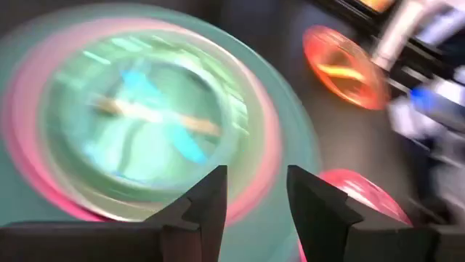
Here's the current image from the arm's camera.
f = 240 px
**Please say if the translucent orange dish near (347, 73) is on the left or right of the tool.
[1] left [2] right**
[2] right

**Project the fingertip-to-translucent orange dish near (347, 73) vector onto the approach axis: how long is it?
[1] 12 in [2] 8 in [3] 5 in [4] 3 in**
[1] 12 in

